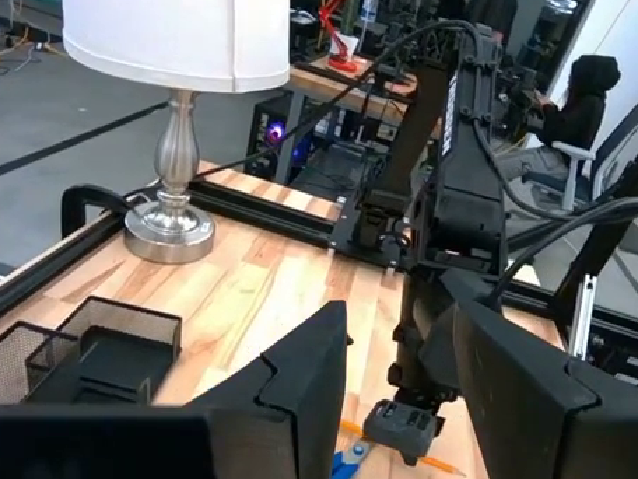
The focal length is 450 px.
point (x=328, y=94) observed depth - 2047 millimeters.
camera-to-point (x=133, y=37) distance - 462 millimeters.
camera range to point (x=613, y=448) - 46 millimeters.
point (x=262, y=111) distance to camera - 2832 millimeters.
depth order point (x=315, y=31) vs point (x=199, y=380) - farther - Point (x=315, y=31).
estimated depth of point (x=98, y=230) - 678 millimeters.
